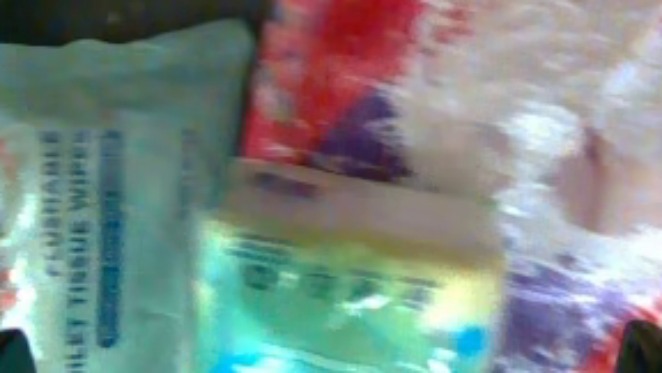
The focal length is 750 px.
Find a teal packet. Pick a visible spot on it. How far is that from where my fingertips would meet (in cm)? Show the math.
Where the fingertips would meet: pixel (324, 367), depth: about 9.5 cm
Teal packet: pixel (352, 265), depth: about 11.8 cm
Ahead = object depth - fingertip depth = 11.8 - 9.5 = 2.3 cm
Right of the fingertips: about 0.4 cm
Down from the fingertips: about -0.8 cm
Straight-line distance = sqrt(ahead^2 + right^2 + down^2) = sqrt(2.3^2 + 0.4^2 + (-0.8)^2) = 2.5 cm
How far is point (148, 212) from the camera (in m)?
0.17
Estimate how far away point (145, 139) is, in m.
0.17
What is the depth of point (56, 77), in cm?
17.6
